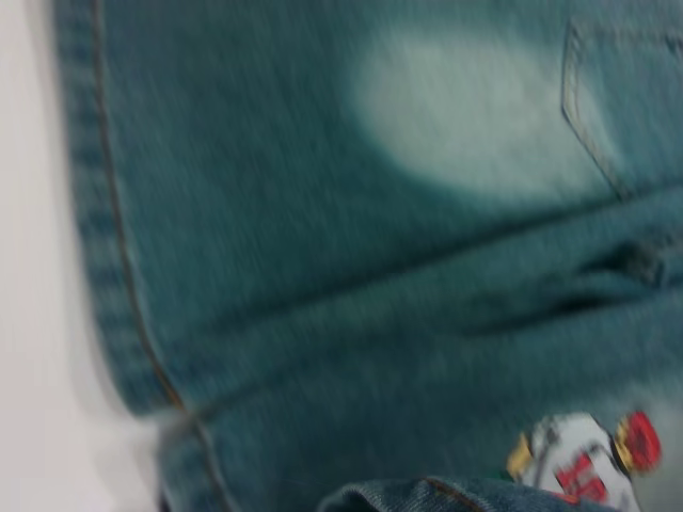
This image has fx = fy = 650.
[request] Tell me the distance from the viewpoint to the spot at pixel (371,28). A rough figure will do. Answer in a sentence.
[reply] The distance from the camera to the spot at pixel (371,28) is 31 cm.
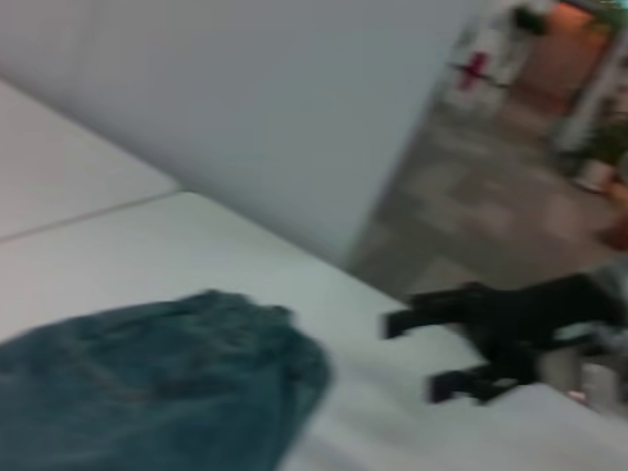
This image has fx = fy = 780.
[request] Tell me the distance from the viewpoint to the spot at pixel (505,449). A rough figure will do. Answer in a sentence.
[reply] The distance from the camera to the spot at pixel (505,449) is 63 cm.
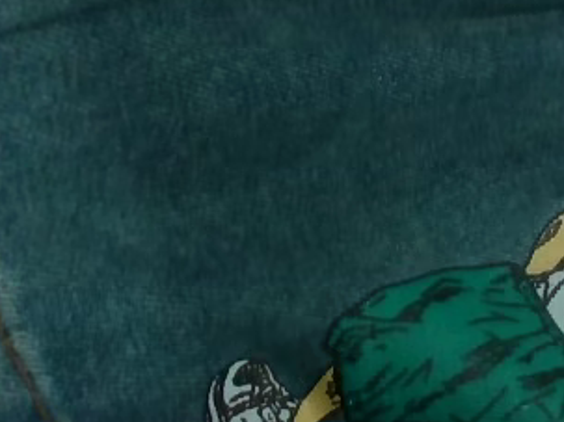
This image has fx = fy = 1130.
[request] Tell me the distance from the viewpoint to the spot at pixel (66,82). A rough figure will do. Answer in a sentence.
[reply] The distance from the camera to the spot at pixel (66,82) is 18 cm.
